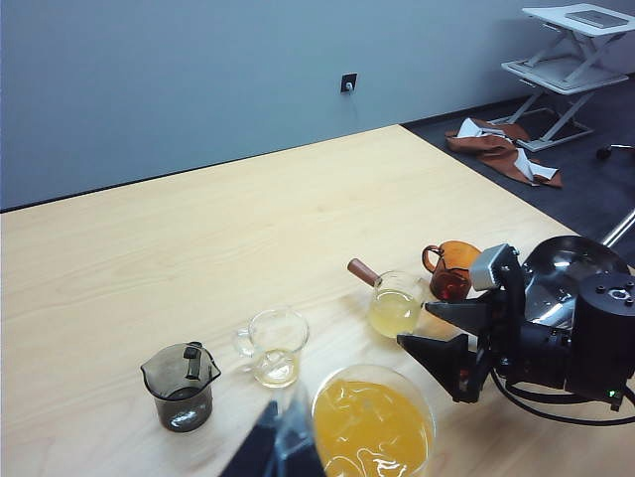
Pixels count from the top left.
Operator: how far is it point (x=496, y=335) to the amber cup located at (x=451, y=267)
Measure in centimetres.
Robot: I'd say 14.1 centimetres.
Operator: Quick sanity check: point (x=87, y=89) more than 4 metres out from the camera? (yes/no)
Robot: No
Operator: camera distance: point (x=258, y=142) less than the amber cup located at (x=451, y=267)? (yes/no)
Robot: No
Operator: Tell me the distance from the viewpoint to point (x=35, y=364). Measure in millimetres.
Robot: The camera is 458 millimetres from point (x=35, y=364).
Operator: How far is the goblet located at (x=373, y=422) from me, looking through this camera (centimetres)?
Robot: Estimated at 23.6 centimetres.
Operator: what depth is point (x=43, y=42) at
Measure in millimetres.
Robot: It's about 1468 millimetres away.
